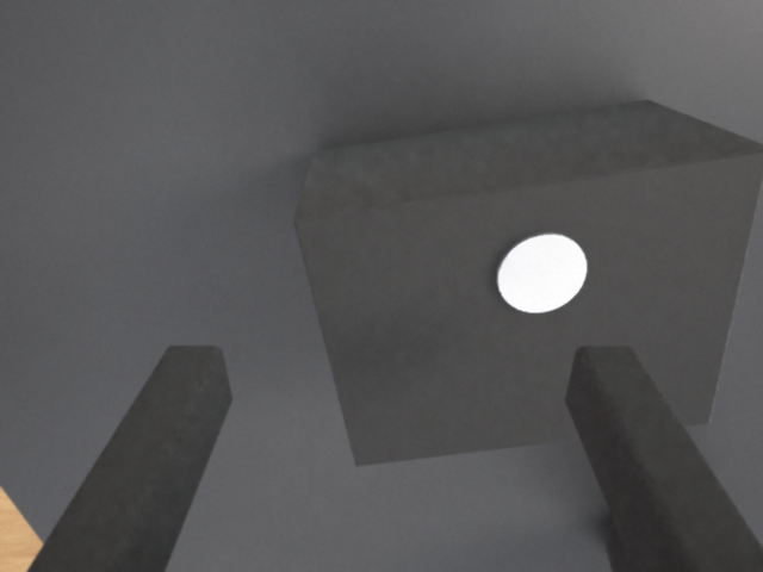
- How far must I translate sideways so my jaws align with the box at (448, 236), in inches? Use signs: + is left.
= -0.5
- Should the TCP slide left or right to align with the coin?
= right
- Closer to the jaws, the surface at (184, 181) or is it the surface at (745, 69)?
= surface at (184, 181)
- Along the tool's pointing axis, how far past the tip is the coin, in inches?
= 1.0
- how much do i slide the jaws over and up or down so they're lined up on the surface at (416, 122)
(Unit: inches) Use signs: + is left and up.
= (-0.2, 1.3)
- How far forward must the end effector still travel before its fingertips draw even with the box, in inches?
= 1.0
